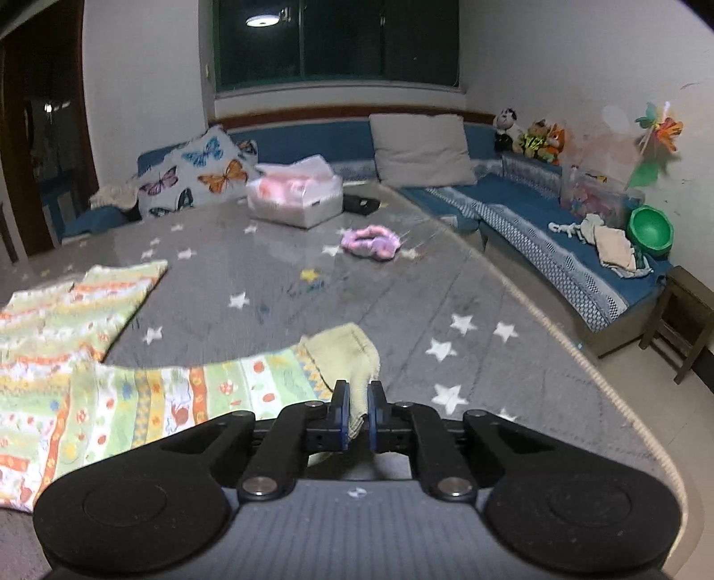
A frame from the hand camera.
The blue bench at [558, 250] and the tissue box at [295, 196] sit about 108.0 centimeters from each other.
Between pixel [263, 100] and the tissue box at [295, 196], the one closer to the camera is the tissue box at [295, 196].
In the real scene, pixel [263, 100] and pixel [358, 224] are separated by 215.7 centimeters, point to point.
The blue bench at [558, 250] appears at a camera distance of 108.1 centimeters.
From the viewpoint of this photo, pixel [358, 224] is 44.7 centimeters away.
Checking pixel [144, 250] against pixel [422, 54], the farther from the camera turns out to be pixel [422, 54].
